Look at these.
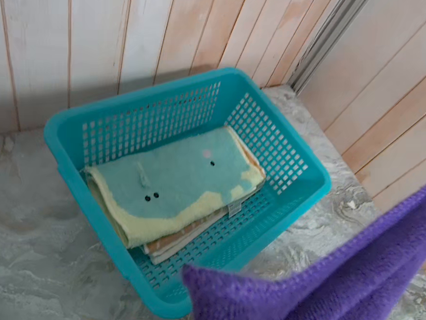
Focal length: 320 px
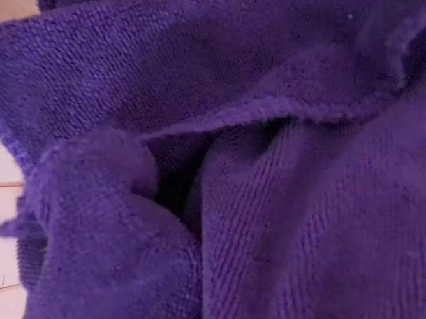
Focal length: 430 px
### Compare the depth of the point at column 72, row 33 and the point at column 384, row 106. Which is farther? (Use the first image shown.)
point at column 384, row 106

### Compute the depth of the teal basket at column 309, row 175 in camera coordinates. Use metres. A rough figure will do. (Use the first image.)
0.54

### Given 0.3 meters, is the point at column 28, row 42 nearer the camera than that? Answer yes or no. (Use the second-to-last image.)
no

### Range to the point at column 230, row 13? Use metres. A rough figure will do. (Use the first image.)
0.55

